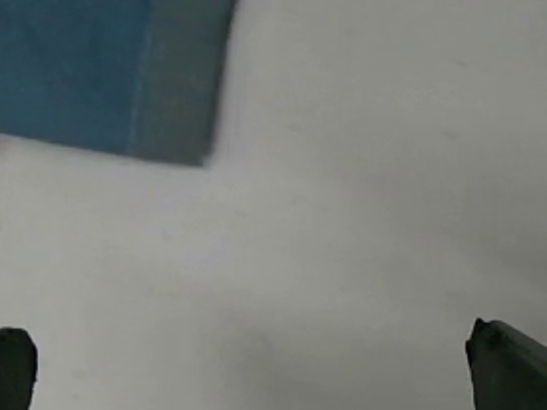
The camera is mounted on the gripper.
Q: Of point <418, 110> and point <187, 397>, which lies nearer to the camera?
A: point <418, 110>
Q: what is distance of point <201, 329> to the camera
(in cm)
A: 24.9 cm
Q: How far away from the viewer does point <388, 343> sit? (in cm)
A: 21.6 cm
Q: Depth estimate for point <530, 371>, please. (in cm)
A: 11.4 cm
Q: What depth does the camera see point <305, 122> at? (in cm)
A: 22.0 cm
Q: For this image, determine the depth of point <68, 172>. (in cm)
A: 27.0 cm
